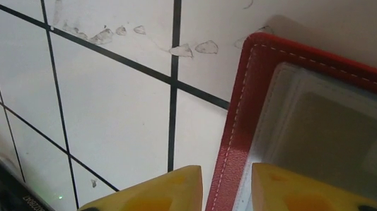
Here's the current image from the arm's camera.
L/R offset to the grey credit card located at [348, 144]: 34mm to the right
